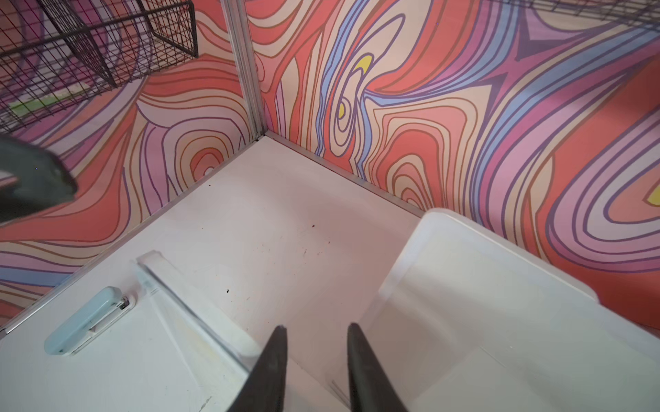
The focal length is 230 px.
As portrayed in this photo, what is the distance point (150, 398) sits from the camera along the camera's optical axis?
323 millimetres

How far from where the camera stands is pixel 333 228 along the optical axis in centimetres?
49.0

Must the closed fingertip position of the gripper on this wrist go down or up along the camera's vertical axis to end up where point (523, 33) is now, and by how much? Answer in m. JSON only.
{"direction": "up", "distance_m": 0.256}

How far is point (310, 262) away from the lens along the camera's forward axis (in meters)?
0.443

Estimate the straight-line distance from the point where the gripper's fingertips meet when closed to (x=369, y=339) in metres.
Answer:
0.162

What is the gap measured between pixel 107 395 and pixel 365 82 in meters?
0.630

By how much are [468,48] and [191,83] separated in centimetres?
52.8

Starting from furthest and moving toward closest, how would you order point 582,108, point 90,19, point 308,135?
point 308,135 > point 90,19 > point 582,108

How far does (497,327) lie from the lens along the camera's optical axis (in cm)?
14.8

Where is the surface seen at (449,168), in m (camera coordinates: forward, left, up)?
(0.455, -0.257, 0.070)

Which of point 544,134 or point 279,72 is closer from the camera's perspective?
point 544,134

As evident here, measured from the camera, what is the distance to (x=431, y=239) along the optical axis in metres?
0.153

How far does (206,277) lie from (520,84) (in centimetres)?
57.4

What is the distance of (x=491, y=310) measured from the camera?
0.480ft

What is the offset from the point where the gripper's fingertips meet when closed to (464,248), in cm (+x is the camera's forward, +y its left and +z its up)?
(4.7, -9.0, 2.6)

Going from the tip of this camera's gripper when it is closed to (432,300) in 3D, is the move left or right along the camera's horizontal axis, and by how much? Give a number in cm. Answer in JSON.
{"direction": "right", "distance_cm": 8.4}

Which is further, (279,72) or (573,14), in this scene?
(279,72)

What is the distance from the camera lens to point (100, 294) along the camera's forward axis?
35.6 centimetres

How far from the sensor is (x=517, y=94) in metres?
0.332

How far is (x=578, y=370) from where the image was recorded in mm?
131

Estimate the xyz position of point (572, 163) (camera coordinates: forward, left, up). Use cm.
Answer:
(33.7, -37.1, 5.8)

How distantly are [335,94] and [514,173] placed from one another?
36.5 centimetres

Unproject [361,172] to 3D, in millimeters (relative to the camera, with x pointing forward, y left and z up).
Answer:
(598, -110, 80)

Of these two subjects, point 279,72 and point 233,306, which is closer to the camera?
point 233,306

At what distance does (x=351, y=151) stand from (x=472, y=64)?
288mm

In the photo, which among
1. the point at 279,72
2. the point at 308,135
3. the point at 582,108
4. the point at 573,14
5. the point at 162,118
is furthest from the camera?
the point at 308,135
